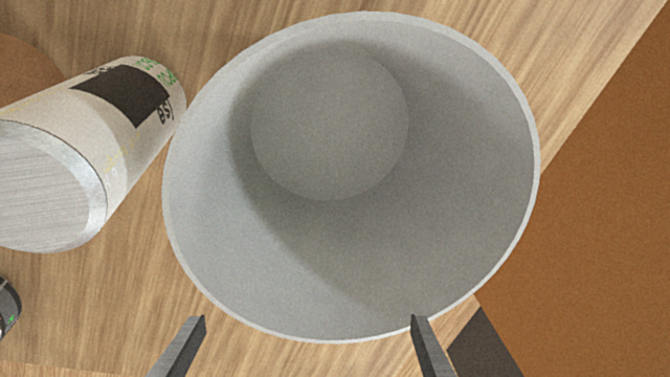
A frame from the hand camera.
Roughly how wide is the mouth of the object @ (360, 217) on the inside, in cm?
16.5
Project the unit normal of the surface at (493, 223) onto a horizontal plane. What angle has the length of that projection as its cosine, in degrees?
8
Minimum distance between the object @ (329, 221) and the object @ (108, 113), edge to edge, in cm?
1.5
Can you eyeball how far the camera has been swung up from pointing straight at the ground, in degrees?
30
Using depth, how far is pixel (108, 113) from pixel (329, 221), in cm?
16.5
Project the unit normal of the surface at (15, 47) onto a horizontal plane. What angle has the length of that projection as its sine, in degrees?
85
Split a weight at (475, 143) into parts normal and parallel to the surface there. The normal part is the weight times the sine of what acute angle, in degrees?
12
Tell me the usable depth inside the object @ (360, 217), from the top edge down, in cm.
11.4
